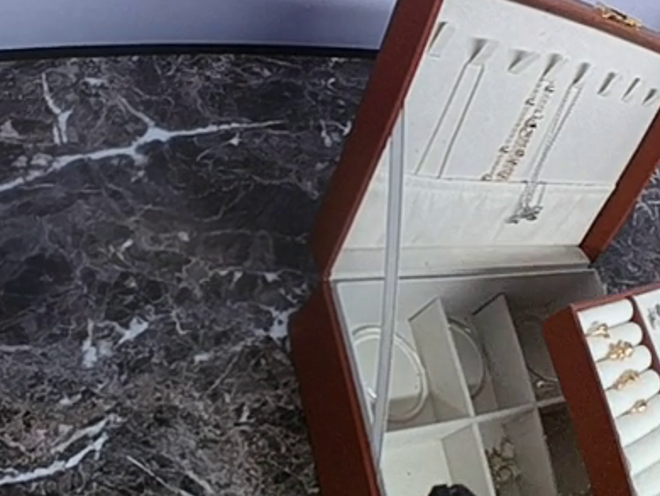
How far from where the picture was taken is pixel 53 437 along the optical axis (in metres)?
0.26

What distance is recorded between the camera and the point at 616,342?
275mm

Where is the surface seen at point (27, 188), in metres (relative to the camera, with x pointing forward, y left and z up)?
(0.326, 0.187, 0.036)

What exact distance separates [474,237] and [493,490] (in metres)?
0.15

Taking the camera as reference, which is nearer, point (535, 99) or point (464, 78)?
point (464, 78)

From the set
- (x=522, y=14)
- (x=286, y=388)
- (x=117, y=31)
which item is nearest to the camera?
(x=522, y=14)

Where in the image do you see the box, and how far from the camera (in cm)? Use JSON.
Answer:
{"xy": [359, 434], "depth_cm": 27.3}

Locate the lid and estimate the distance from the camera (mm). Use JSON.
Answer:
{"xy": [528, 146], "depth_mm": 321}

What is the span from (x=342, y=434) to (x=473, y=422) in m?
0.09

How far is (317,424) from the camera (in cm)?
31.1

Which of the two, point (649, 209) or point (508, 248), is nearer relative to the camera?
point (508, 248)

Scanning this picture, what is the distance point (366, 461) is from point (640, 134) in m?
0.28

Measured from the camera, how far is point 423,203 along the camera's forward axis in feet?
1.04

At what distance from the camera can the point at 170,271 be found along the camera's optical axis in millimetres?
339

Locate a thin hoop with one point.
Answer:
(385,374)

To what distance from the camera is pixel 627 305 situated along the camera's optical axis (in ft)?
0.96

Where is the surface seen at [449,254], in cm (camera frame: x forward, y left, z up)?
(35.0, -7.3, -0.4)

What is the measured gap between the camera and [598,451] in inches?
9.90

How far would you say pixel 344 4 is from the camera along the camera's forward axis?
1.652 feet

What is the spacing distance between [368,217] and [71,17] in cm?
28.7
